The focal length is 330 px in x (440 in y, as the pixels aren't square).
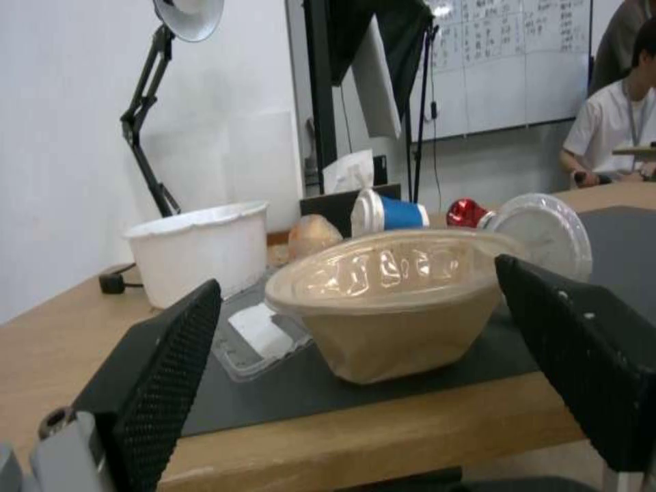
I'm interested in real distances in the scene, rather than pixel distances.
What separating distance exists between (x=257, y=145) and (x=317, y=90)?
0.263 m

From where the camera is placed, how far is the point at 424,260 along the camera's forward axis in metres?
0.319

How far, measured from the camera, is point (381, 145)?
283.8cm

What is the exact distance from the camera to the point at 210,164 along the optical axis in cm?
80.7

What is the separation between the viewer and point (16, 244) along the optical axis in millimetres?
808

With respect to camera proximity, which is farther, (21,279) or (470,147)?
(470,147)

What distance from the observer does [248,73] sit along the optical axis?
781mm

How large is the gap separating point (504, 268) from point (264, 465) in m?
0.165

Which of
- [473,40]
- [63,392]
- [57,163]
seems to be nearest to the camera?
[63,392]

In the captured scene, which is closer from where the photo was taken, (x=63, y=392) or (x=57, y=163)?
(x=63, y=392)

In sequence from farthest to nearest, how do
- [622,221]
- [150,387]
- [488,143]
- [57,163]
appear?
[488,143]
[57,163]
[622,221]
[150,387]

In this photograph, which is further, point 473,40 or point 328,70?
point 473,40

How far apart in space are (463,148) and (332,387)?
3.033 metres

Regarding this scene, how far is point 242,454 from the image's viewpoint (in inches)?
8.40

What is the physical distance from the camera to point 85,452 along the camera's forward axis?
0.059m

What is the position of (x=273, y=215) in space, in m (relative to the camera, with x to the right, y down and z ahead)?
(-0.137, -0.065, 0.800)

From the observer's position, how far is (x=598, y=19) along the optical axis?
2513 millimetres

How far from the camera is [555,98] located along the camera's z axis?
2.577 metres

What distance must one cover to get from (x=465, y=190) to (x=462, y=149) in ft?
0.900

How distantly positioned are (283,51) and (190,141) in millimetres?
276

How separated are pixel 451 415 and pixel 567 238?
156 mm

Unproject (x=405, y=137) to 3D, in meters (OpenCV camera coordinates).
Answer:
(0.574, -0.658, 2.554)

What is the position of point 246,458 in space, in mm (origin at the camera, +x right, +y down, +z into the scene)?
(-54, 98, 209)
